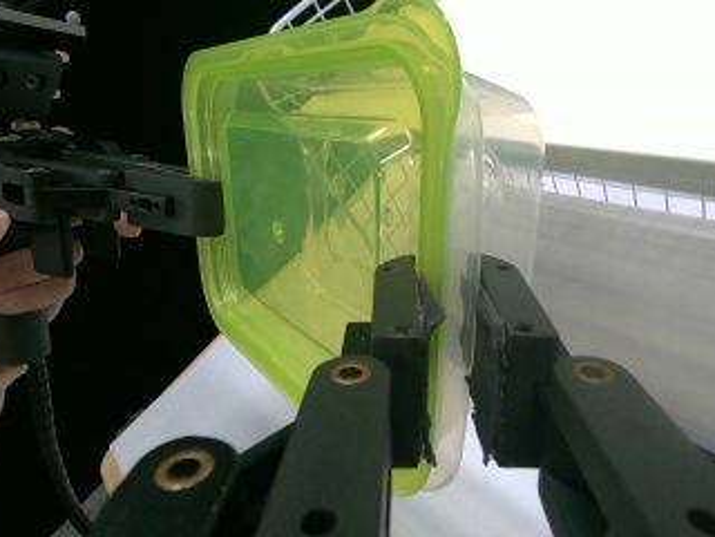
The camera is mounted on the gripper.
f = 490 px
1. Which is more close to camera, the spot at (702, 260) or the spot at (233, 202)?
It looks like the spot at (233, 202) is nearer.
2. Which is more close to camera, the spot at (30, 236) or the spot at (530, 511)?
It looks like the spot at (30, 236) is nearer.
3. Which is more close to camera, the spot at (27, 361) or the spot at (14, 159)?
It looks like the spot at (14, 159) is nearer.
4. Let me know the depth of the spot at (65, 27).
Roughly 25.0 centimeters from the viewpoint.
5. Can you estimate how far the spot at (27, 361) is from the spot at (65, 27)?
About 17.0 centimeters, straight-line.
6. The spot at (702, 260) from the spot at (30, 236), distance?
It comes to 39.5 centimeters.
